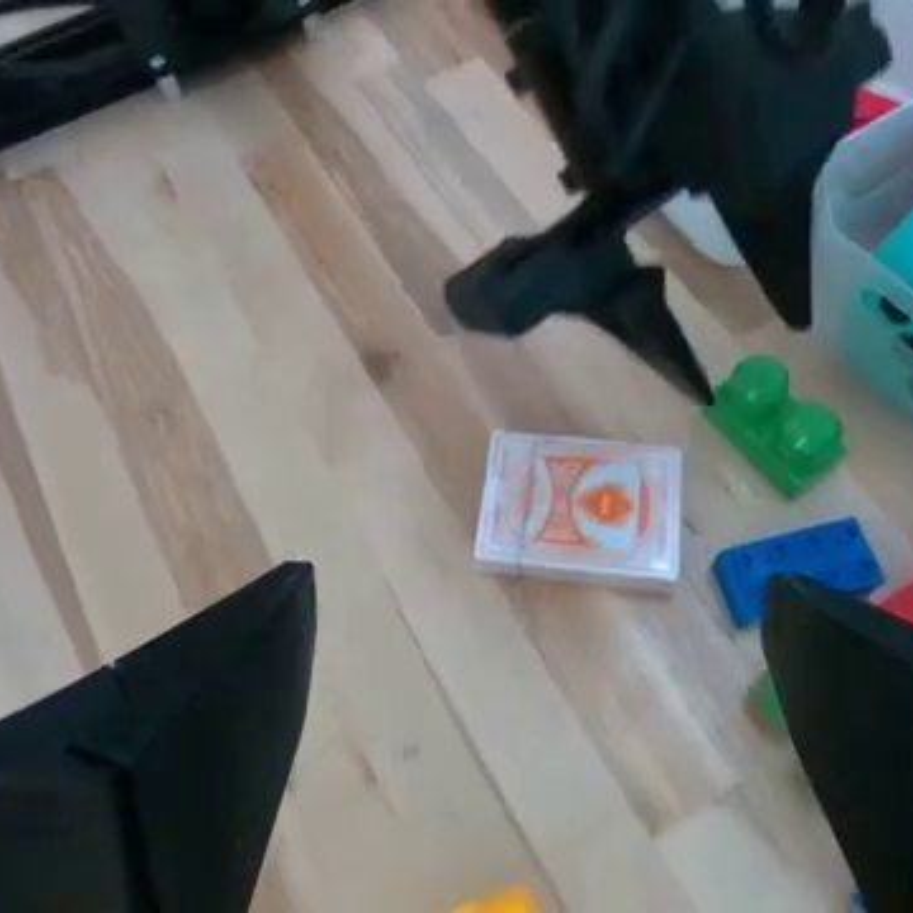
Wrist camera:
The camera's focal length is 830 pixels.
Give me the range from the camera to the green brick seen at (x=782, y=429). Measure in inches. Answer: Somewhere near 15.1 in.
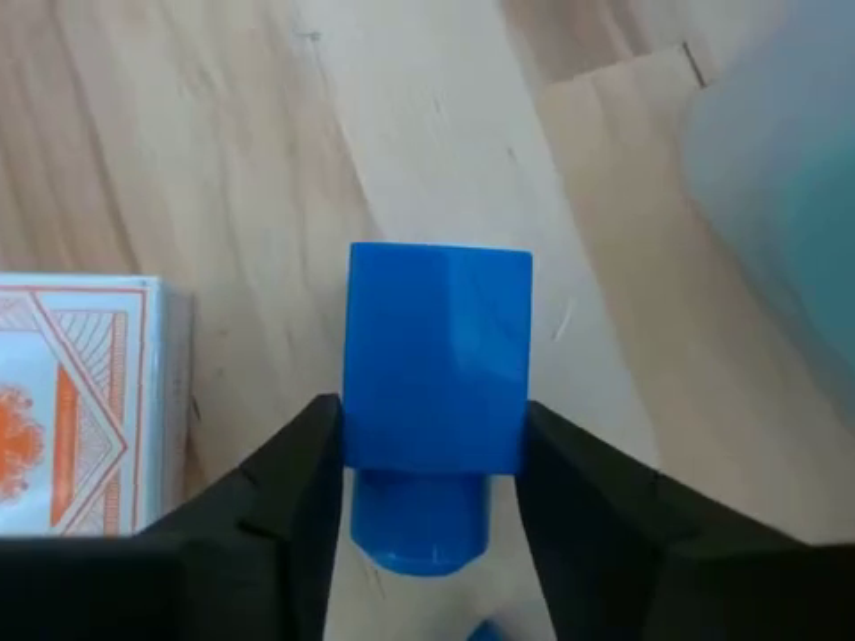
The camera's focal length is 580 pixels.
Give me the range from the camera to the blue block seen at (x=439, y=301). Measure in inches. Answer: Somewhere near 3.9 in.
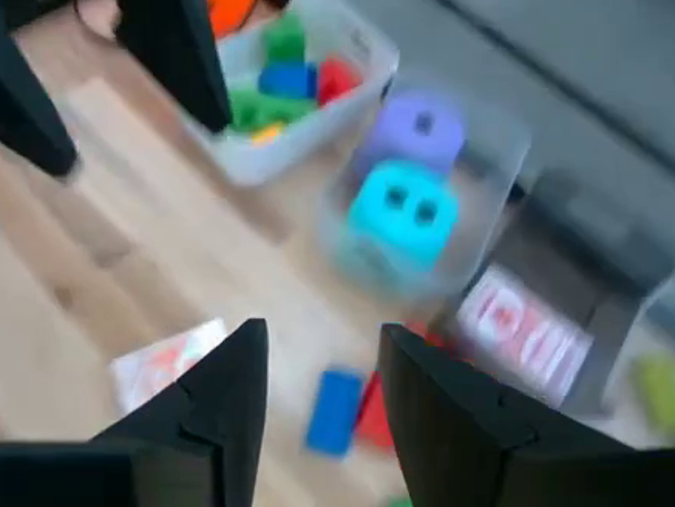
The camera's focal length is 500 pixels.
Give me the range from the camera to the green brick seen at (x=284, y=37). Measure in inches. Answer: Somewhere near 19.8 in.
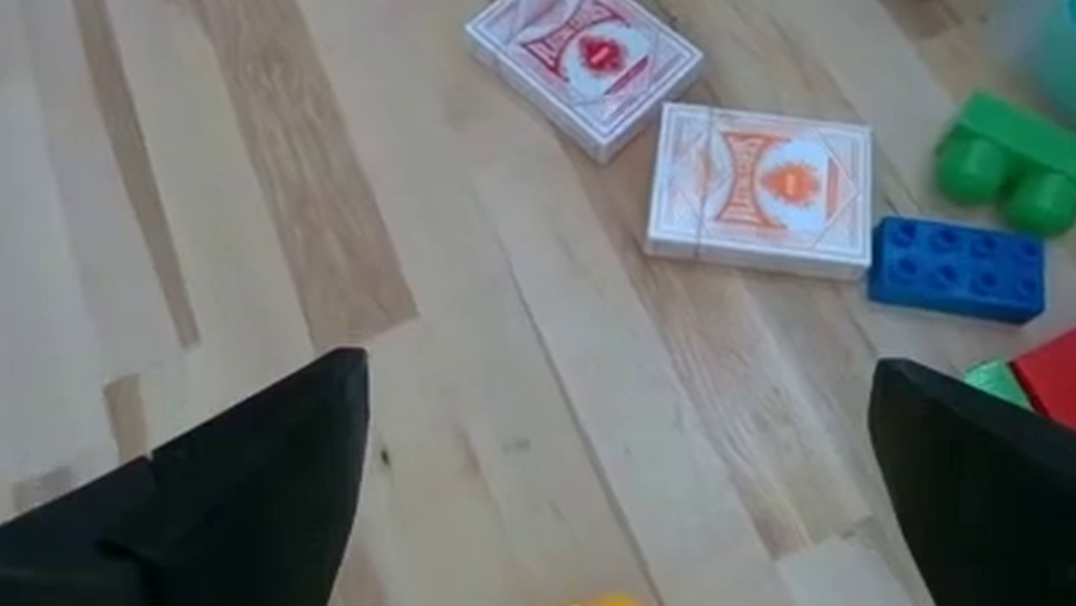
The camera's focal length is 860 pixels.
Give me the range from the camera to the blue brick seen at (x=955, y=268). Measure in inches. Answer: Somewhere near 13.6 in.
